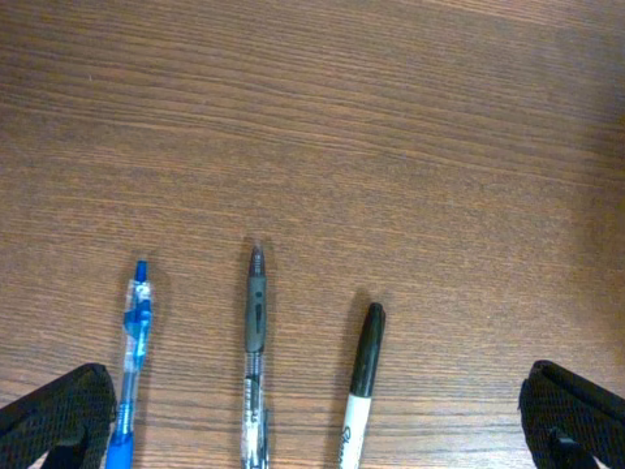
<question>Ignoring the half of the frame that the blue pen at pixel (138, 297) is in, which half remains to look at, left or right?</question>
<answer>right</answer>
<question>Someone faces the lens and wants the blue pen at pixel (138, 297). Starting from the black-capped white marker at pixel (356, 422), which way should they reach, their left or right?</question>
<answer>right</answer>
